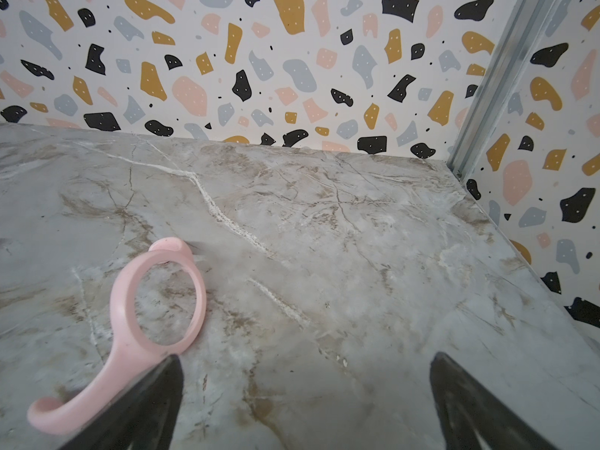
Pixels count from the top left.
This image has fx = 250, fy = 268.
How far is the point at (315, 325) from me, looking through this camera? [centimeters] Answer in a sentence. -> Relative to the camera, the point at (315, 325) sits at a depth of 20.8 centimeters.
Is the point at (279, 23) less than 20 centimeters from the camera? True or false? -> false
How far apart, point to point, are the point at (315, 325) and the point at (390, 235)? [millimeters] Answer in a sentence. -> The distance from the point at (315, 325) to the point at (390, 235) is 143 millimeters.
